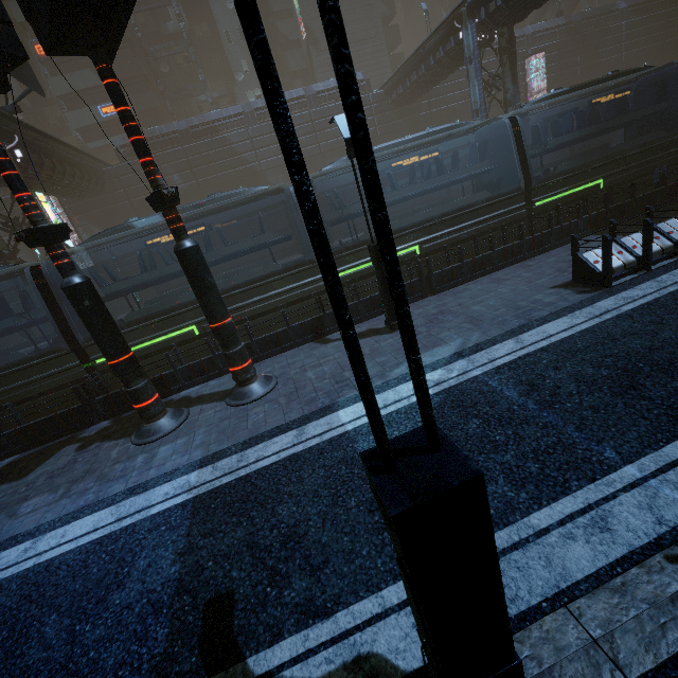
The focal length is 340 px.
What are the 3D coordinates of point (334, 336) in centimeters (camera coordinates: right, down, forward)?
(-15, -8, 1080)

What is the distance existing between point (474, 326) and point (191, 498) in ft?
23.6

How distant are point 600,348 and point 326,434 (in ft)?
17.4

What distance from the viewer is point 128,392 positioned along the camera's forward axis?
7.97 metres

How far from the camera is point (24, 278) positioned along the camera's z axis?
19219 millimetres

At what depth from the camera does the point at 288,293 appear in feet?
38.6

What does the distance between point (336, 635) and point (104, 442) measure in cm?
812

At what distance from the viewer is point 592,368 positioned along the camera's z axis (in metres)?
5.80

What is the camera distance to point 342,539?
427cm

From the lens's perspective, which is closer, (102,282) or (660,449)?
(660,449)

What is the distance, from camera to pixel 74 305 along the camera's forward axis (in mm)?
7211

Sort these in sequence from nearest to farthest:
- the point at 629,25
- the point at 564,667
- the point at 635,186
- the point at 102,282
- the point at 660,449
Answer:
the point at 564,667
the point at 660,449
the point at 102,282
the point at 635,186
the point at 629,25

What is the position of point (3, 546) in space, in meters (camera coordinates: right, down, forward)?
(-6.08, 3.75, 6.14)

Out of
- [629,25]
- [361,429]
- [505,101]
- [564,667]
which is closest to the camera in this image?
[564,667]

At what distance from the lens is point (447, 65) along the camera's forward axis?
2466 cm

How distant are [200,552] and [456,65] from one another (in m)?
32.6

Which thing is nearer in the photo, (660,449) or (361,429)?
(660,449)

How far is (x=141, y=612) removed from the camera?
418 centimetres

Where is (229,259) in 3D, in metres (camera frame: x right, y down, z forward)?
(-3.84, -2.80, 11.86)

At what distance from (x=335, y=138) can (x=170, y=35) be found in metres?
23.4

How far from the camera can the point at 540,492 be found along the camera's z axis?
13.4ft

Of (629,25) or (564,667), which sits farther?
(629,25)

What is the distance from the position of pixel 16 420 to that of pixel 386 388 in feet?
34.0
